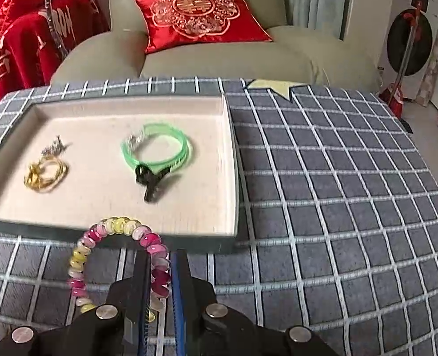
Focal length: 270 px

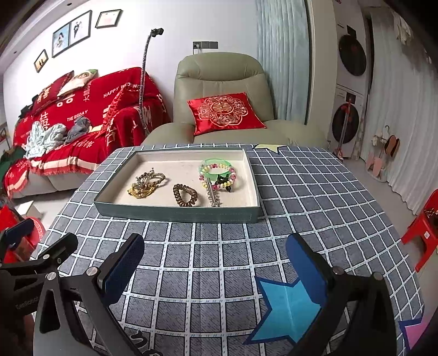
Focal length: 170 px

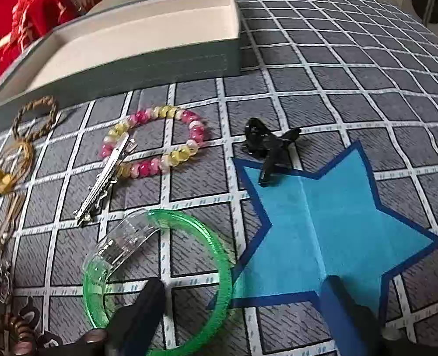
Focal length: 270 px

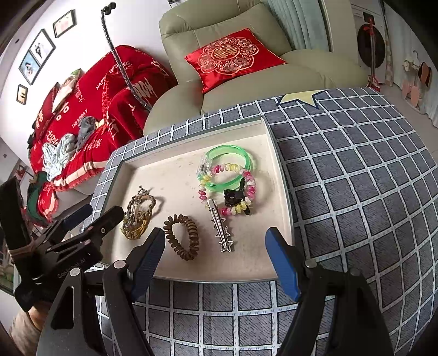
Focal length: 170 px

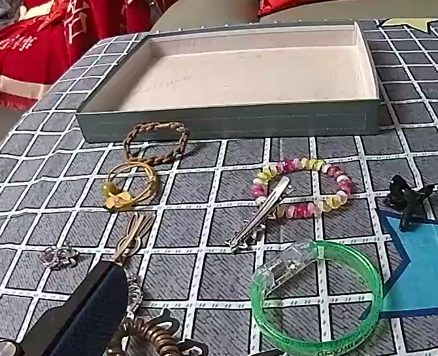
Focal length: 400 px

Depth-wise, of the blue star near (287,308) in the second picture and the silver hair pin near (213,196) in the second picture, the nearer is the blue star.
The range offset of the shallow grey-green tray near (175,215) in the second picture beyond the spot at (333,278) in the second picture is 19.7 centimetres.
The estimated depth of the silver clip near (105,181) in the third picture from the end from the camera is 15.5 centimetres.
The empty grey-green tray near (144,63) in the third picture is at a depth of 20.2 centimetres.
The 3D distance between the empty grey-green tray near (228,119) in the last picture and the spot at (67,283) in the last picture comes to 19.1 centimetres.
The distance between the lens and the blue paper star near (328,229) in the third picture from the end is 13.1 centimetres.
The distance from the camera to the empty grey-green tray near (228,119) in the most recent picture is 35.1 centimetres.
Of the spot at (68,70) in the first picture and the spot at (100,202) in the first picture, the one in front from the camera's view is the spot at (100,202) in the first picture.
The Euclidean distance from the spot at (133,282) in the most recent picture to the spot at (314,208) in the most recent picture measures 13.3 centimetres.
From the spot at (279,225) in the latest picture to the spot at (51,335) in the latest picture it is 21.1 centimetres.
